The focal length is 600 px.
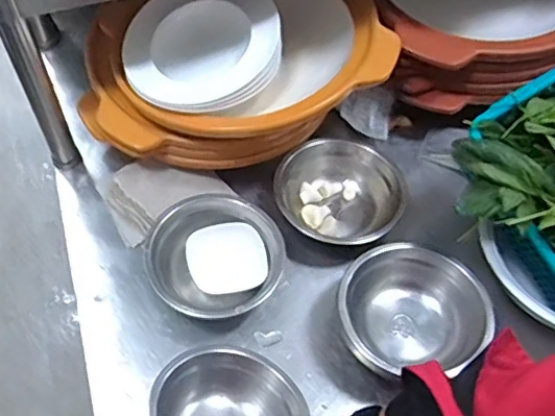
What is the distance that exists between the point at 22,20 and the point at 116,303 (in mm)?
359

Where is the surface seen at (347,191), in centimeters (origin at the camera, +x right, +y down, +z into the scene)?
(9.8, -2.2, 88.3)

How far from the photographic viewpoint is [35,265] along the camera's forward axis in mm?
1694

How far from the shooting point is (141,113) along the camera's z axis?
79.2cm

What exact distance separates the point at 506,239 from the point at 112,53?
0.583m

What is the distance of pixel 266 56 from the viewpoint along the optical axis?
813 mm

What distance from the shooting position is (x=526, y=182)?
68.6 cm

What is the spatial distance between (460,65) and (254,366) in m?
0.493

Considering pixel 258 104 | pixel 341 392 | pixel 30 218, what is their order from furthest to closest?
1. pixel 30 218
2. pixel 258 104
3. pixel 341 392

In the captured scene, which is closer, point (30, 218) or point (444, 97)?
point (444, 97)

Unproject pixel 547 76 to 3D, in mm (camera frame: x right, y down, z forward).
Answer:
(317, -154, 764)

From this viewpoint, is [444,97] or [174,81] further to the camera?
[444,97]

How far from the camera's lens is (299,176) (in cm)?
87.7

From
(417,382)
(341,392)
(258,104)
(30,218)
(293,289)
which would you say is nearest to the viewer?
(417,382)

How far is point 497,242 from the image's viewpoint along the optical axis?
2.515 ft

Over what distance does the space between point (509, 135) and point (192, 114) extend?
387mm

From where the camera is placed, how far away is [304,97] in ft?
2.807

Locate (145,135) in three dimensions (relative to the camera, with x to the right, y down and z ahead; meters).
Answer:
(-0.174, -0.094, 0.772)

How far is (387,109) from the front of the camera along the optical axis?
964 mm

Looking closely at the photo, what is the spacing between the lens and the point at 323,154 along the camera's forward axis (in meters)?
0.874

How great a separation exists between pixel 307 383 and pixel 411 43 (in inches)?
18.78

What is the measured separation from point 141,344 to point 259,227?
0.709 feet

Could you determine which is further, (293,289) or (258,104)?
(258,104)
